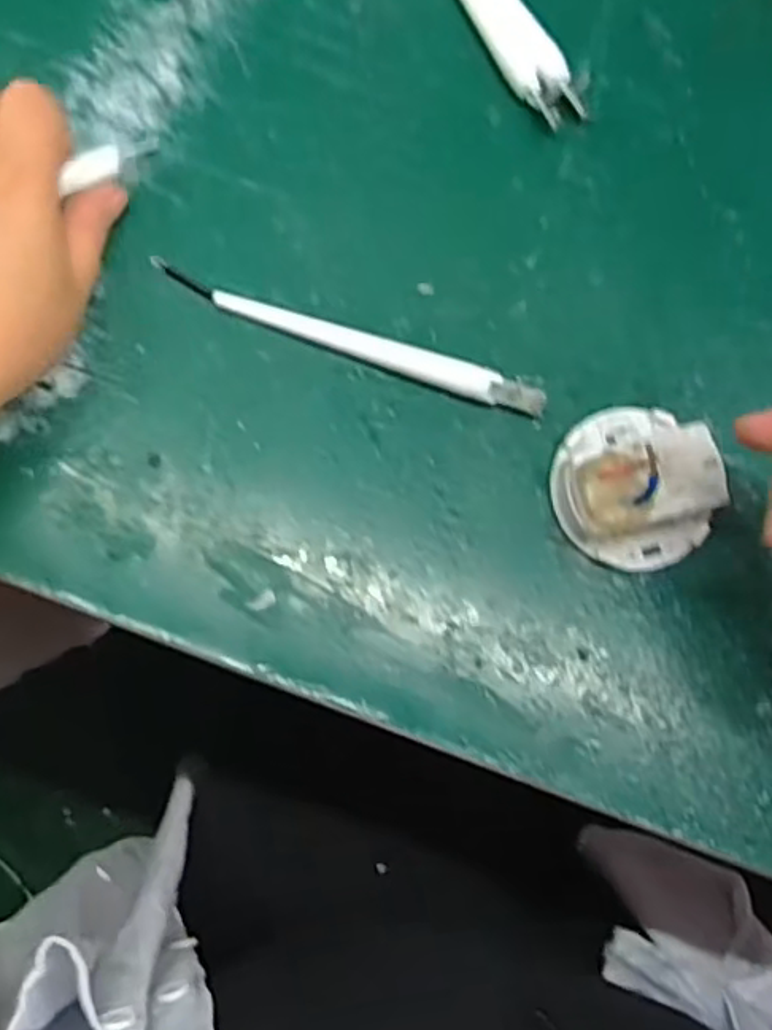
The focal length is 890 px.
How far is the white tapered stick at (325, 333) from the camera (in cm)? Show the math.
Endpoints: (164, 274), (545, 402)
Physical size ≈ 15.4 cm
Apparent size = √((545 − 164)² + (402 − 274)²) = 402 px
Depth = focal length × physical size / apparent size = 890 × 15.4 / 402 = 34.1 cm
